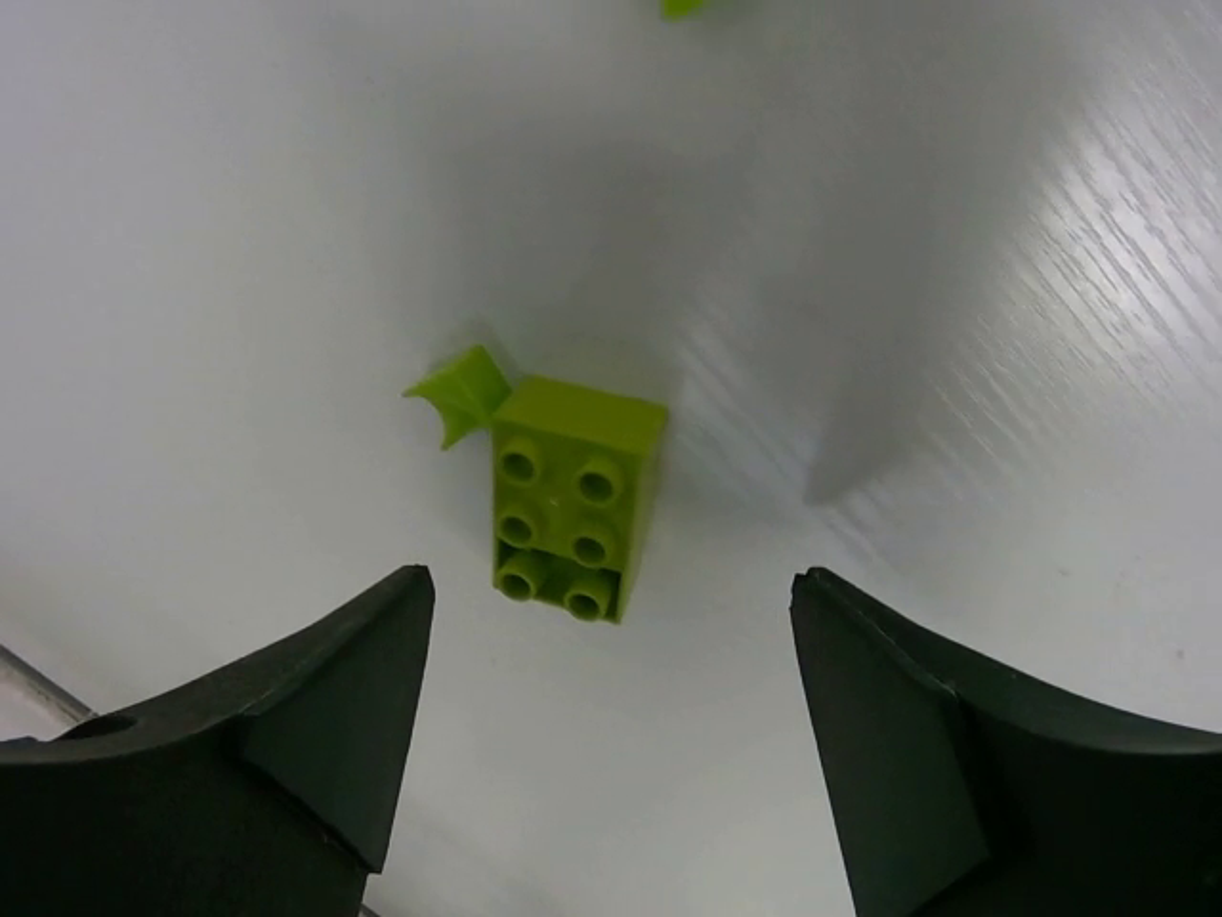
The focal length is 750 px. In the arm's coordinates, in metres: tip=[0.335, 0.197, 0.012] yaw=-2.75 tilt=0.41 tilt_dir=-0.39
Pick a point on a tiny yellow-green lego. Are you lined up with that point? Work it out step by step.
Tiny yellow-green lego: pixel (575, 447)
Spot straight below the gripper: (623, 550)
Offset right in the image ≈ -0.009 m
Offset up in the image ≈ 0.022 m
Image right, in the arm's axes = (cos(yaw), sin(yaw)) = (cos(-2.75), sin(-2.75)) = (-0.924, -0.382)
Image up, in the arm's axes = (-sin(yaw), cos(yaw)) = (0.382, -0.924)
Move = offset right × image right + offset up × image up = -0.009 × (-0.924, -0.382) + 0.022 × (0.382, -0.924) = (0.017, -0.017) m
Goal = tip + move = (0.335, 0.197) + (0.017, -0.017) = (0.352, 0.180) m
Distance to move = √(0.017² + (-0.017)²) = 0.024 m
Lined up (within 0.02 m)? 0.024 ≥ 0.02, so no
